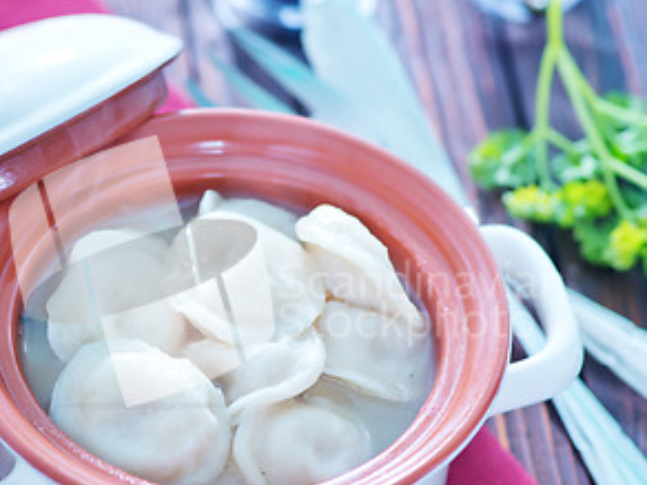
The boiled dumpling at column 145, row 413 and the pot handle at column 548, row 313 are 9.9 cm apart.
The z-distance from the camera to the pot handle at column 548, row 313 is 46.2 cm.
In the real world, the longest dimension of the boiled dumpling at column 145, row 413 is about 4.1 cm.
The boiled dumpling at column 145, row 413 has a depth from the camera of 43.4 cm.
